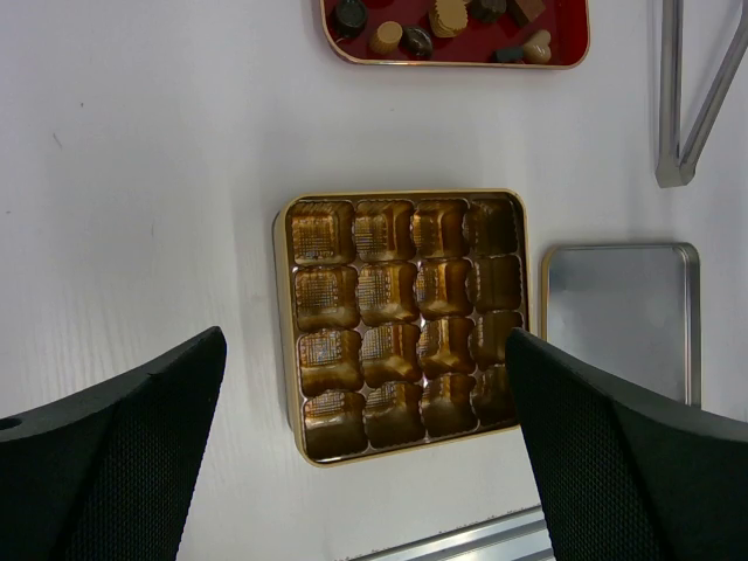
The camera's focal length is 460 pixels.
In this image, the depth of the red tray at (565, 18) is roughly 40.5 centimeters.
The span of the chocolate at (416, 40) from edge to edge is 2.4 centimeters.
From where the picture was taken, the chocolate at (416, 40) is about 35.4 centimeters away.
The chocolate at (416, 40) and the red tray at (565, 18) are 15.4 centimeters apart.
